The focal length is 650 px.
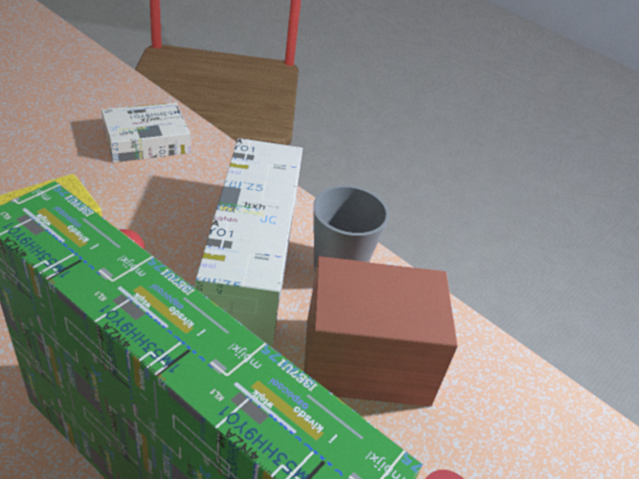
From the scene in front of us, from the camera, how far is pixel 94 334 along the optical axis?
349 mm

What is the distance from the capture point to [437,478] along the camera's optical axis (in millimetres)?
377

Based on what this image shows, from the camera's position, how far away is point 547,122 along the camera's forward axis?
9.025 ft

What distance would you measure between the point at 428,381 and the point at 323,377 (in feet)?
0.28

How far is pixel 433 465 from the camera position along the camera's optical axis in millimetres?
521

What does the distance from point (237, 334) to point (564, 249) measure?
1990 mm

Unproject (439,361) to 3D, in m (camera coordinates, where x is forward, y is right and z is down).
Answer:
(0.519, 0.096, 0.097)

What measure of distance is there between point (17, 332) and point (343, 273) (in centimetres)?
25.1

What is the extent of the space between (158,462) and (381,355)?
0.20m

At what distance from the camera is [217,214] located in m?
0.60

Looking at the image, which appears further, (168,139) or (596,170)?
(596,170)

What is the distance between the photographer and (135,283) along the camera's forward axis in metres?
0.36

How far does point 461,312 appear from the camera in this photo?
2.130 ft

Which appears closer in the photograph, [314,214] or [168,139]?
[314,214]

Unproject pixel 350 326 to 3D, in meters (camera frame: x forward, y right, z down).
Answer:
(0.505, 0.024, 0.068)

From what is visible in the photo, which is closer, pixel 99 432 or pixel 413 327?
pixel 99 432

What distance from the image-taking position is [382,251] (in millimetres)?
701

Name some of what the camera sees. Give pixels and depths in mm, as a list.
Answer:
- cup (348,217): 661 mm
- box (145,132): 756 mm
